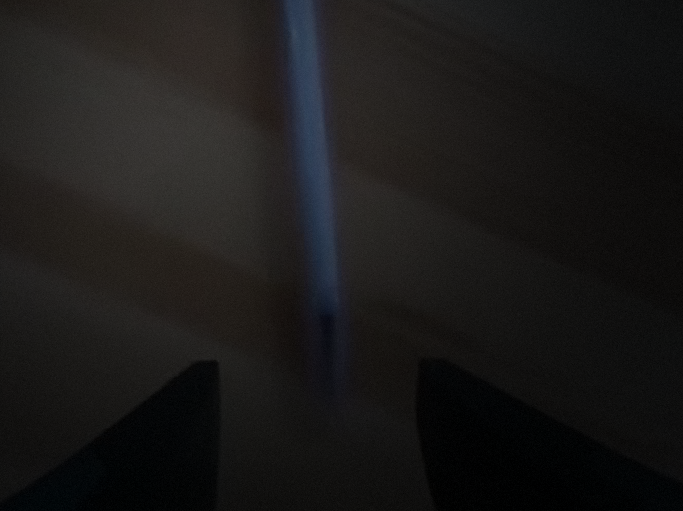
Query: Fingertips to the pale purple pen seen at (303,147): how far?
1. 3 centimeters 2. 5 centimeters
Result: 2
